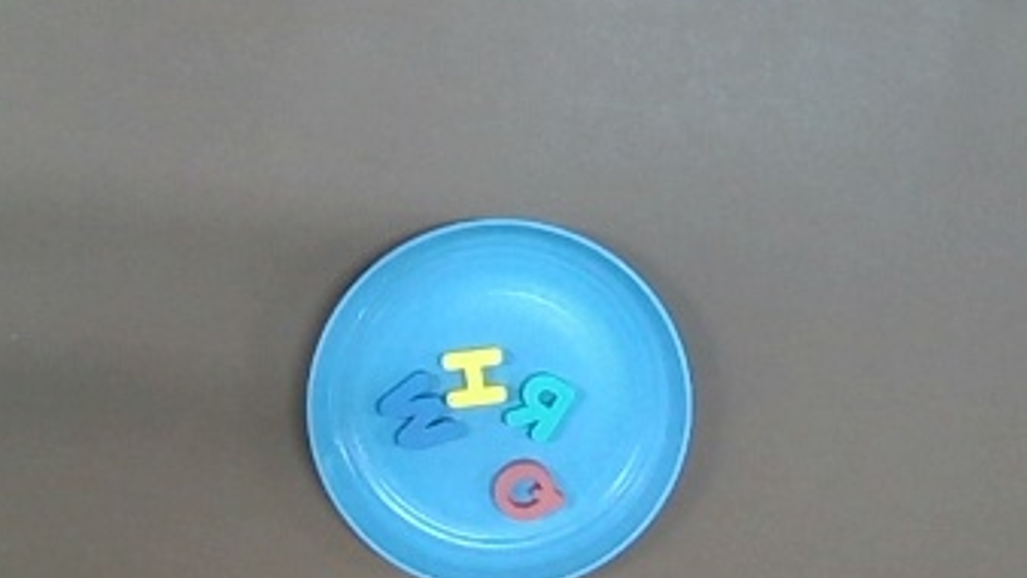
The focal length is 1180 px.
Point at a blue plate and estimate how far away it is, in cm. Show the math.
Position in the image: (381, 482)
Edge pixels: (305, 407), (691, 407)
Apparent span = 691 - 305 = 386 px
Physical span ~ 19.8 cm
Depth = focal length * physical span / apparent span = 1180 * 19.8 / 386 = 60.5 cm
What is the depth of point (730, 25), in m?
0.597
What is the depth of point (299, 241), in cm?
61.0
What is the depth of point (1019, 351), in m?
0.627
